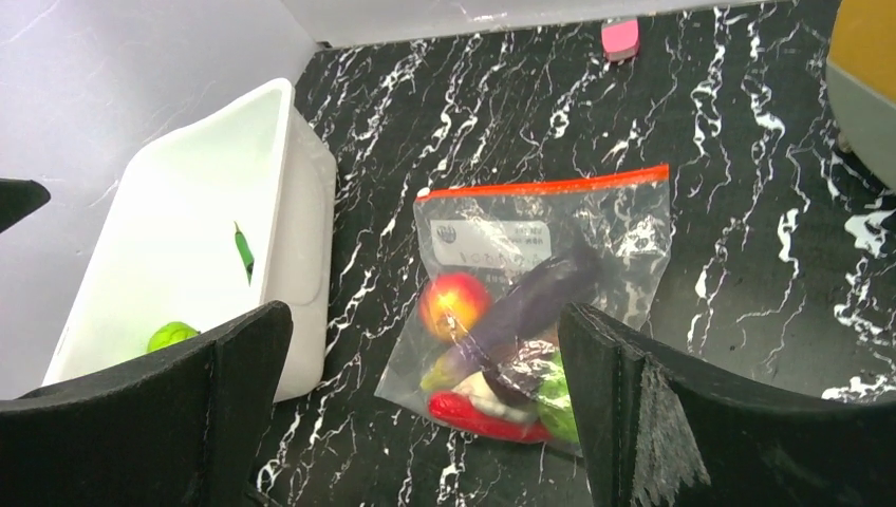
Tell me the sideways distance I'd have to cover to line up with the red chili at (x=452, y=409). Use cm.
1.3 centimeters right
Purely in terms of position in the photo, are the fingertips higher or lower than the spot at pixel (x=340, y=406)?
higher
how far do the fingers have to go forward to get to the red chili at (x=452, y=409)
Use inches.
2.6 inches
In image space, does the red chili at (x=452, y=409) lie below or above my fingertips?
below
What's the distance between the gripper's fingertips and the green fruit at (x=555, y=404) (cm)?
22.4 centimeters
